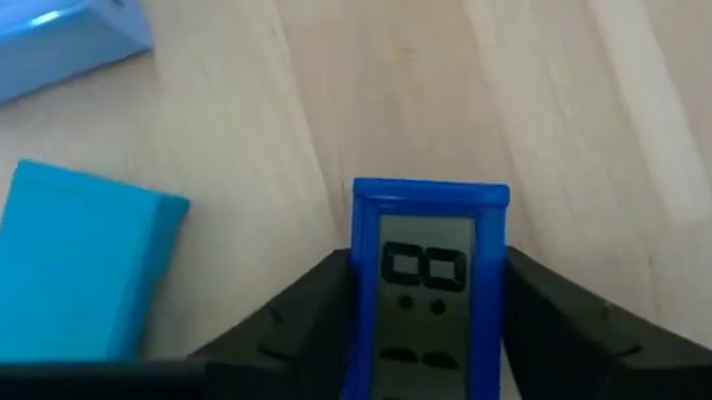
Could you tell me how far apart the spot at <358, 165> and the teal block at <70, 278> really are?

Just about 0.066 metres.

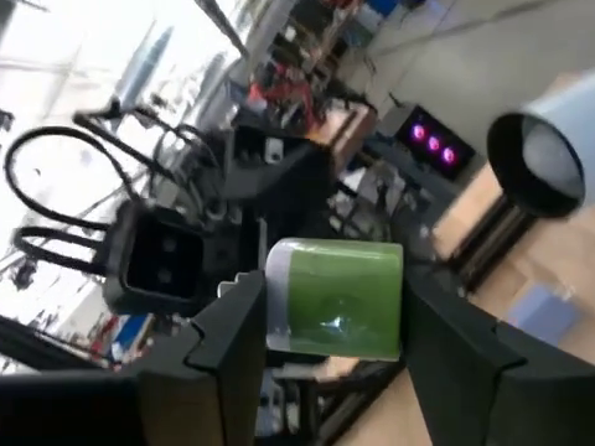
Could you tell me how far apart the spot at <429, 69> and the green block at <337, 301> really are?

Just about 4.439 metres.

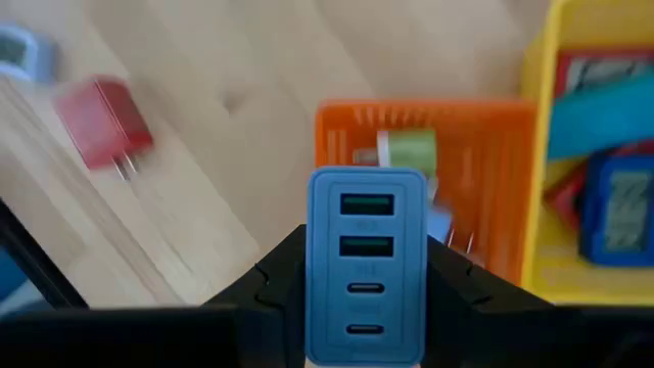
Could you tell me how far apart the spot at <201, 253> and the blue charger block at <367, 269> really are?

Just about 0.233 metres.

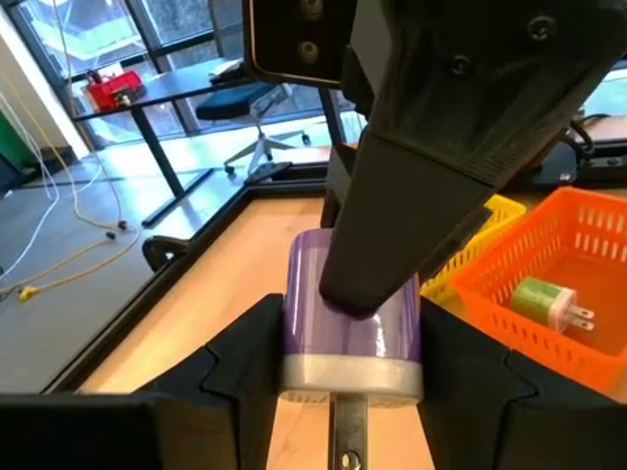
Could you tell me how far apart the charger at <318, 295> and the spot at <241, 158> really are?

Just about 3.169 metres.

